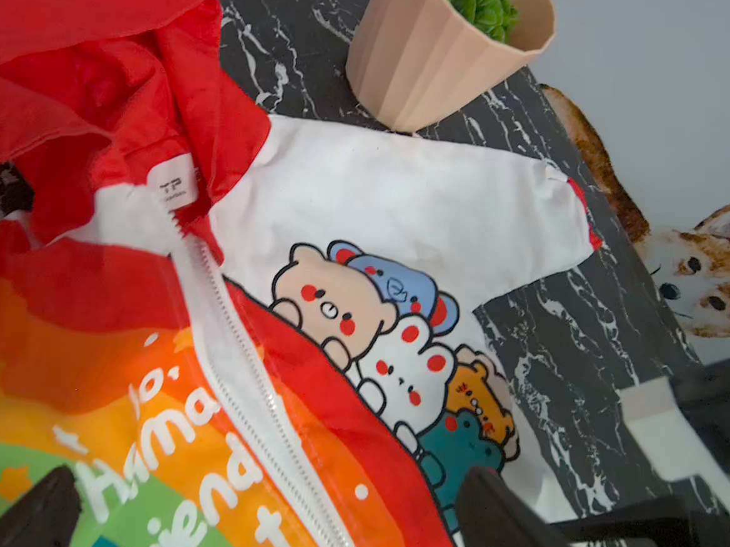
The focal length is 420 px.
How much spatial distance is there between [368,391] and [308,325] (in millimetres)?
61

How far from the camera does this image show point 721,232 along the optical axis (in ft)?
1.905

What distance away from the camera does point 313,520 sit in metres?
0.259

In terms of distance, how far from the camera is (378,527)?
279 millimetres

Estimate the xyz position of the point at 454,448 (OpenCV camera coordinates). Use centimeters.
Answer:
(5.9, 11.6, 32.5)

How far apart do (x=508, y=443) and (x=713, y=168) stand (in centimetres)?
42.5

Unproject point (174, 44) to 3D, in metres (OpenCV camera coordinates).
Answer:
(-0.135, -0.153, 0.270)

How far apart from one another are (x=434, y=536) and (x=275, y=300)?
7.10 inches

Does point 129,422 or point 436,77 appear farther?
point 436,77

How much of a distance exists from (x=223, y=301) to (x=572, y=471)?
32.7 centimetres

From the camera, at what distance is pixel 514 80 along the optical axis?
540mm

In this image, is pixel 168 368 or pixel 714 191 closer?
pixel 168 368

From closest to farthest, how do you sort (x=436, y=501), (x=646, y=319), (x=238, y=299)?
(x=238, y=299) → (x=436, y=501) → (x=646, y=319)

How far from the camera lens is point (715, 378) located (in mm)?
213

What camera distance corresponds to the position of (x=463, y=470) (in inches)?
12.69

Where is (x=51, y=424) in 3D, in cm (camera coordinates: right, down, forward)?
(-15.8, 7.2, 18.6)

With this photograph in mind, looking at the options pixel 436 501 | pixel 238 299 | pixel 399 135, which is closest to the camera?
pixel 238 299

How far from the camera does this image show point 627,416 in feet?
0.717

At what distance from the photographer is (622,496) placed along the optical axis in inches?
16.84

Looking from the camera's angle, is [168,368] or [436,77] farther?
[436,77]

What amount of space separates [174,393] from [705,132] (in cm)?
61.7

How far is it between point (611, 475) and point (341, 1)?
0.484 meters

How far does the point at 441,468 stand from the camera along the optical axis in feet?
1.032
